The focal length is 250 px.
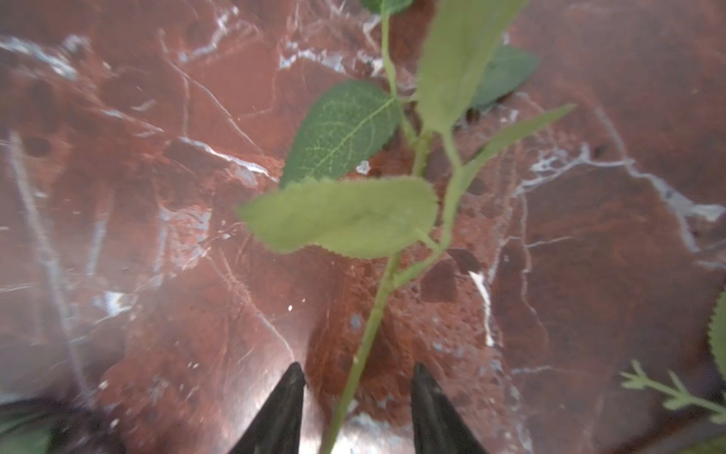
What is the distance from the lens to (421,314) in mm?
101

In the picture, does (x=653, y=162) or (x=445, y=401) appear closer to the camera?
(x=445, y=401)

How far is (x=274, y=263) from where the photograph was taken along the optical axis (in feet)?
0.348

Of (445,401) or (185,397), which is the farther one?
(185,397)

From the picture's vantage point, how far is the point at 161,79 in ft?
0.379

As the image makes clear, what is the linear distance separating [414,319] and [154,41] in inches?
6.41

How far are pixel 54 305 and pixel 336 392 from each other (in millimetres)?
131

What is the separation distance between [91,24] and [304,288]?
0.154m

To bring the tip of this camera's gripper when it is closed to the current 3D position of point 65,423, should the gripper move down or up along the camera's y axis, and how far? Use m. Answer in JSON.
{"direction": "down", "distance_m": 0.025}

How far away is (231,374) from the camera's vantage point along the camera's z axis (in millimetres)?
106

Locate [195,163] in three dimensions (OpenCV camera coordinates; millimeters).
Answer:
(-69, -27, 112)

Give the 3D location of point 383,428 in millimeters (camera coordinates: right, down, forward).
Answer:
(12, 72, 99)

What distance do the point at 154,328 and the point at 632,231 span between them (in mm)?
195

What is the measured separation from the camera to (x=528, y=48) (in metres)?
0.103

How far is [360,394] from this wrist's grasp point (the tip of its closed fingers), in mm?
13

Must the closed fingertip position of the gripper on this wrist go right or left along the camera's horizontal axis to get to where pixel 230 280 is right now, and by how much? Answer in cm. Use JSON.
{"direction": "left", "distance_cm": 5.1}

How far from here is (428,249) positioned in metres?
0.101

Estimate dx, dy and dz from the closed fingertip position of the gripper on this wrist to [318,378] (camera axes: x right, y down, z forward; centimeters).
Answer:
(-1.3, 0.5, 0.8)

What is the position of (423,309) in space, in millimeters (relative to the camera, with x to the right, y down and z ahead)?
(27, 30, 101)

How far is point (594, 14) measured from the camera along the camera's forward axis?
10.1cm

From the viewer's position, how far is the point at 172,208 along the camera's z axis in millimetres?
112

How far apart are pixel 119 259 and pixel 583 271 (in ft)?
0.627

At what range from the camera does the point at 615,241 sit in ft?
0.316

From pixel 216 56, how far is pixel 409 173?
0.323ft
